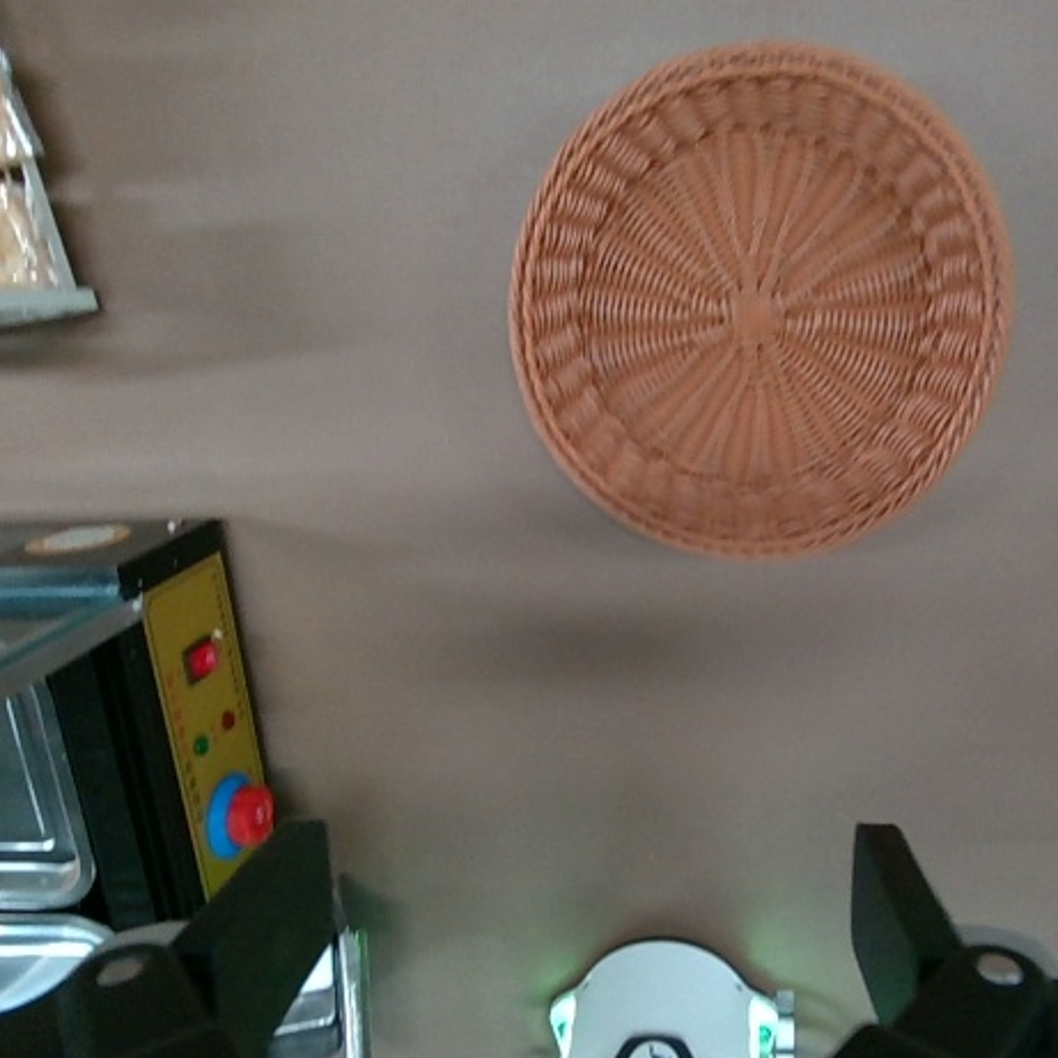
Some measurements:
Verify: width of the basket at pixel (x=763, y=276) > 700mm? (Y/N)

N

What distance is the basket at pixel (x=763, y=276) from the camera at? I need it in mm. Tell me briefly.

The distance from the camera to the basket at pixel (x=763, y=276) is 556mm.

